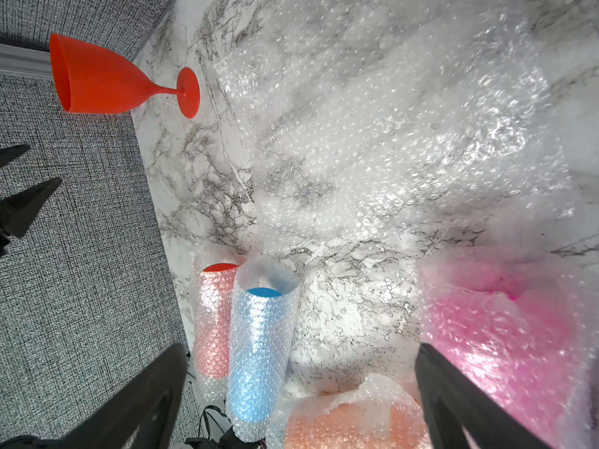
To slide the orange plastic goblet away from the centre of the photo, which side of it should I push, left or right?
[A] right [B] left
A
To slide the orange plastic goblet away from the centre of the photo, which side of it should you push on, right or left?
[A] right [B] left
A
